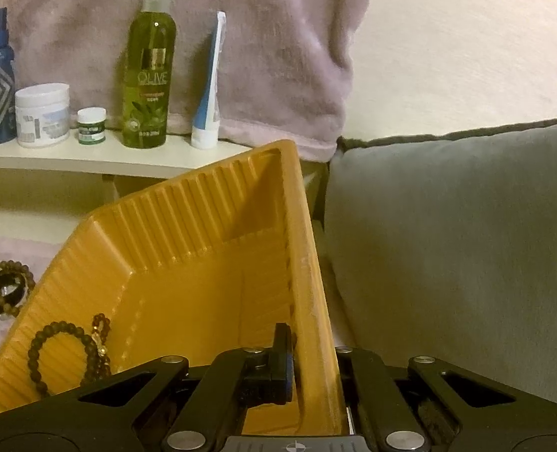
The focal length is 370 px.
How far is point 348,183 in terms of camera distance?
0.356m

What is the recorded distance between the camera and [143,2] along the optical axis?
29.1 centimetres

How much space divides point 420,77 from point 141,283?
39.2 cm

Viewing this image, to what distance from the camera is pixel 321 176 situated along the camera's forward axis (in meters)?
0.433

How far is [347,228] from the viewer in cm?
33.1

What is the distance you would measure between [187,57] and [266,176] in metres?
0.178

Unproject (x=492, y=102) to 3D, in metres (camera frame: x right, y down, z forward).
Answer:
(0.292, -0.175, 0.436)

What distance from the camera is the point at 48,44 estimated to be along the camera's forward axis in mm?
314

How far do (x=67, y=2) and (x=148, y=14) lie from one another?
0.109 m

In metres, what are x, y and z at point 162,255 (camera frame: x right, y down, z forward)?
(-0.094, 0.024, 0.295)

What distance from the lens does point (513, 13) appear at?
36.8cm

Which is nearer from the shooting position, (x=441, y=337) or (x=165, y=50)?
(x=441, y=337)

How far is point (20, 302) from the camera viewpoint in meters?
0.267

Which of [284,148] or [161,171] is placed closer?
[284,148]

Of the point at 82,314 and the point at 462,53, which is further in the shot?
the point at 462,53

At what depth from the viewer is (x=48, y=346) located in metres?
0.188

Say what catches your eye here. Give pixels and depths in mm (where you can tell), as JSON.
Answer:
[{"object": "ribbed mustard-yellow plastic tray", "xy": [195, 248], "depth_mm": 293}, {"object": "dark bead bracelet", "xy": [61, 358]}]

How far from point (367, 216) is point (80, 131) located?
0.292 meters
